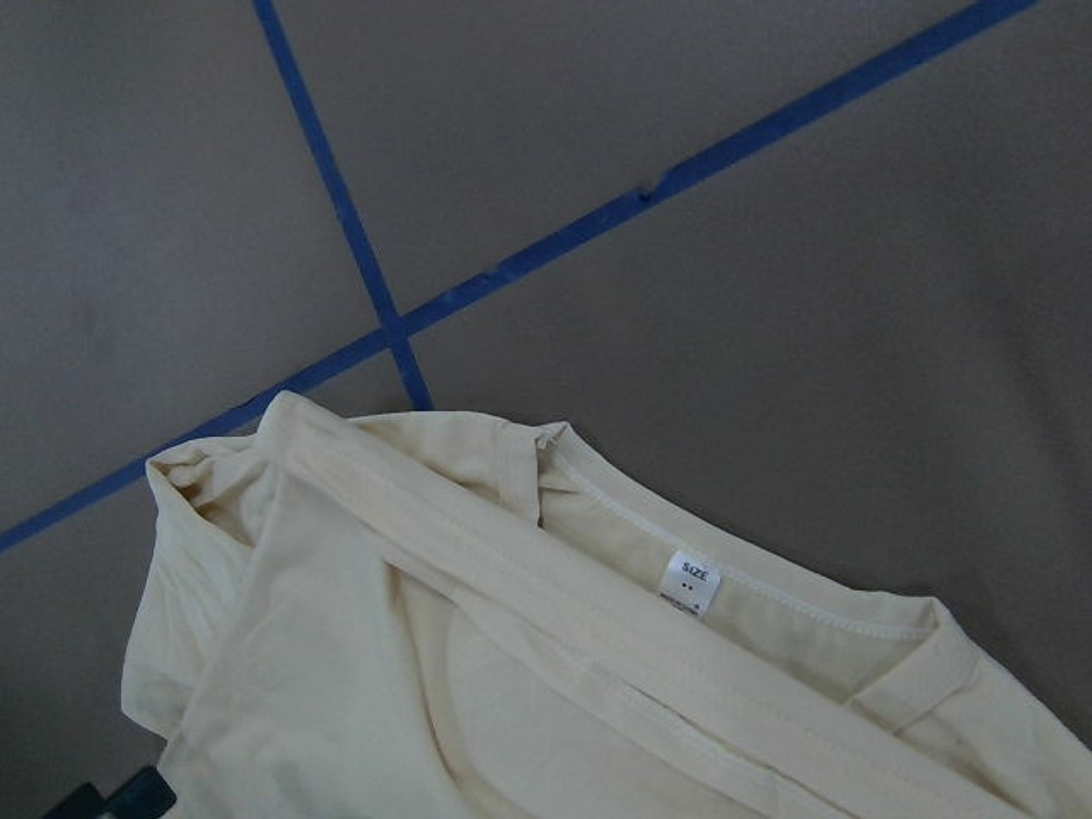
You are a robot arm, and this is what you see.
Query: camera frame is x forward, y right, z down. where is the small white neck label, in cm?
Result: (30.9, 5.5, 7.0)
